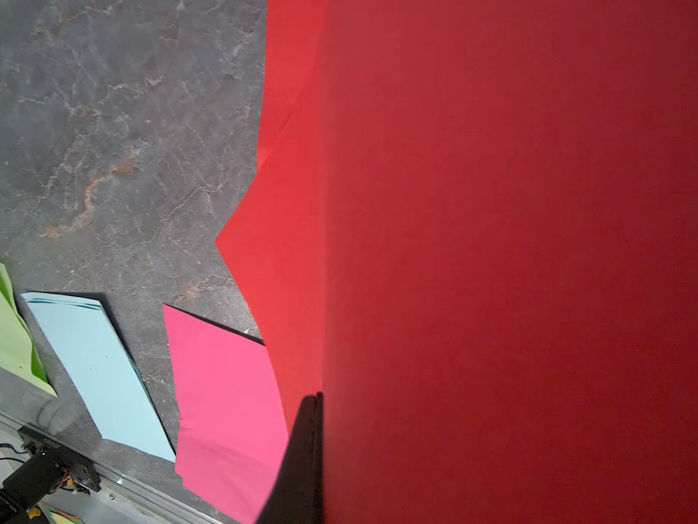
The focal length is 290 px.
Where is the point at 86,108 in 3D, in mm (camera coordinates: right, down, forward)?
(-188, -103, 188)

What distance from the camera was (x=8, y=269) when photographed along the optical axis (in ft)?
0.989

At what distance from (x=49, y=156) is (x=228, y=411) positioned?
0.852 ft

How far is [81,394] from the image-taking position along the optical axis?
361 mm

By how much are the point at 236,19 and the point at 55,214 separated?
0.804ft

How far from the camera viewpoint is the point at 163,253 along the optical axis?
0.725ft

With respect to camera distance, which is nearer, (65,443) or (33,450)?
(65,443)

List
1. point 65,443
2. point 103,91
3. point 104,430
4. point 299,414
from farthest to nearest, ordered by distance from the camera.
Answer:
point 65,443
point 104,430
point 103,91
point 299,414

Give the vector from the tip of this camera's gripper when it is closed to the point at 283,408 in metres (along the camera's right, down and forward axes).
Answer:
(-0.047, 0.068, 0.152)

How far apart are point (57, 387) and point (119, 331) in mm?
232

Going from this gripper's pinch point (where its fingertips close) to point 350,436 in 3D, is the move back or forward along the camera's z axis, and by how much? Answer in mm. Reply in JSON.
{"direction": "back", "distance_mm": 39}

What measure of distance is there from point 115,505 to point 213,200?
618 mm

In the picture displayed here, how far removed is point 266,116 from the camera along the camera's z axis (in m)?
0.157

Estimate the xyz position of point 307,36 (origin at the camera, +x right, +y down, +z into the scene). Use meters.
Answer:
(-0.020, -0.100, 0.135)

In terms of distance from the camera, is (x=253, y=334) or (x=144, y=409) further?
(x=144, y=409)

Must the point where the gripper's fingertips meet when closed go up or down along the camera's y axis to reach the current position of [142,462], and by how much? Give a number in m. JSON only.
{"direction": "down", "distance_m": 0.211}

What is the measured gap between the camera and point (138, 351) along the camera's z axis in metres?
0.285

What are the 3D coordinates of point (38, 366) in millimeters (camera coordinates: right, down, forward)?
(-433, 136, 367)

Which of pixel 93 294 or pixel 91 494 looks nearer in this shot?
pixel 93 294

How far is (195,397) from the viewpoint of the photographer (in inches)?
11.13

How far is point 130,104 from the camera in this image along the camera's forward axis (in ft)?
0.582

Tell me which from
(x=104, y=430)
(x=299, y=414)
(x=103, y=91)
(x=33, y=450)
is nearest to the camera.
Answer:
(x=299, y=414)

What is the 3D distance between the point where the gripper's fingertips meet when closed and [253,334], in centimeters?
14.7

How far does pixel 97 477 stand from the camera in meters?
0.466

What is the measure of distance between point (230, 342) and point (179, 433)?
172 millimetres

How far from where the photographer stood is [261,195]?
174 mm

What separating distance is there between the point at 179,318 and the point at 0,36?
0.234m
